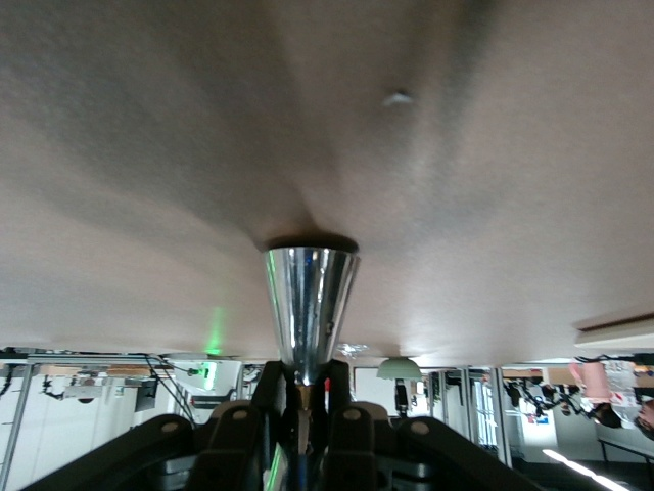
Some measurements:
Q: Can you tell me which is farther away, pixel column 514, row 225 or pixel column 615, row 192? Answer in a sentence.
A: That would be pixel column 514, row 225.
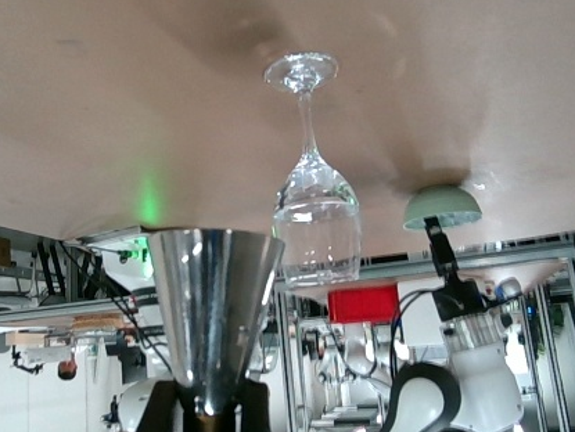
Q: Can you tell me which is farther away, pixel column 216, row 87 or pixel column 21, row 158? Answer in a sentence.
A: That would be pixel column 21, row 158.
